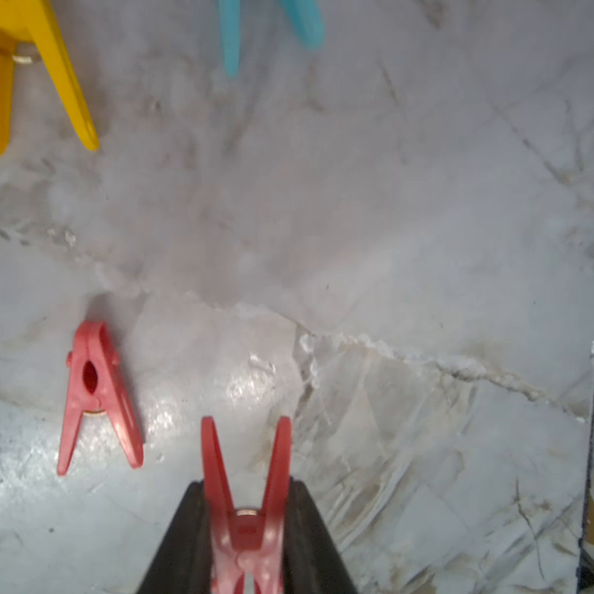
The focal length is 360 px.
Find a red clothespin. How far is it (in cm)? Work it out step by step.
Pixel: (261, 534)
Opposite edges: (210, 516), (284, 516)
Size in the image = 284 − 210 = 74 px
True size ≈ 1.7 cm
Distance from the camera = focal length × true size ÷ size in the image = 360 × 1.7 ÷ 74 = 8.3 cm
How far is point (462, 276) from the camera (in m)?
0.152
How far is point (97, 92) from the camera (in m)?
0.109
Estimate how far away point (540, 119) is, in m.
0.138
